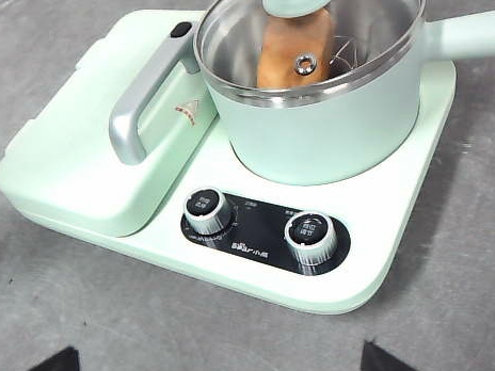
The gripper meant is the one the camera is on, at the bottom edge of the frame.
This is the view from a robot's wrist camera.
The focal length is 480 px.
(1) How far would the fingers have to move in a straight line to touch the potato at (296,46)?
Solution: Around 268 millimetres.
